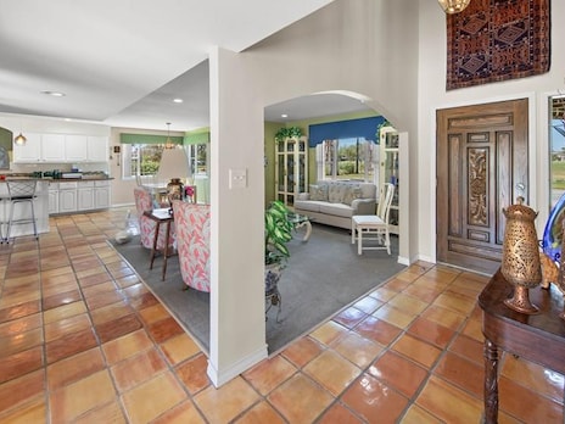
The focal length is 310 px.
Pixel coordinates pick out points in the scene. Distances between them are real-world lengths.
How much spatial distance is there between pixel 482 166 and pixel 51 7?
3956 mm

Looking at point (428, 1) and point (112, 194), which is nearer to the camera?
point (428, 1)

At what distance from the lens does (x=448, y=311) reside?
2.62m

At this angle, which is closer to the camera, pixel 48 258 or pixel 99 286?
pixel 99 286

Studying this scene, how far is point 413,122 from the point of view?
12.4ft

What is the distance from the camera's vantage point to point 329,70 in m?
2.32

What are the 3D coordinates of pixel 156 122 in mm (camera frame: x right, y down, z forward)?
(-3256, -2323, 8025)

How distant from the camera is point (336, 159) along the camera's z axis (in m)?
7.07

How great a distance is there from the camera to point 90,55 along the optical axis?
7.33 ft

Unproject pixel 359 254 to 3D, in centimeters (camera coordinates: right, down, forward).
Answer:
(110, 59, 429)

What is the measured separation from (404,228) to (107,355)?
3356mm

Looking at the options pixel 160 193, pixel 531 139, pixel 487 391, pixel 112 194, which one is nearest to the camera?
pixel 487 391

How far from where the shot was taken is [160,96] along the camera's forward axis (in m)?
5.18

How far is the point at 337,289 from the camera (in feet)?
10.3

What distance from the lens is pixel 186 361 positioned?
6.74 ft

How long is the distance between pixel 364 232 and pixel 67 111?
16.2ft

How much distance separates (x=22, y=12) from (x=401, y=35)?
3.42m

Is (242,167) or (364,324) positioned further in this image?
(364,324)

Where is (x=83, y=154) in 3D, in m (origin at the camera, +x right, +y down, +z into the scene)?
(-4.83, -1.41, 7.57)

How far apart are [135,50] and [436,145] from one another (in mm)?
3359

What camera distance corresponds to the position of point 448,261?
3756 mm

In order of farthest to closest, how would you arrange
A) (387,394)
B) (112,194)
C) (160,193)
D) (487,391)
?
(112,194)
(160,193)
(387,394)
(487,391)

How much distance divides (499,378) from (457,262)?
209 centimetres
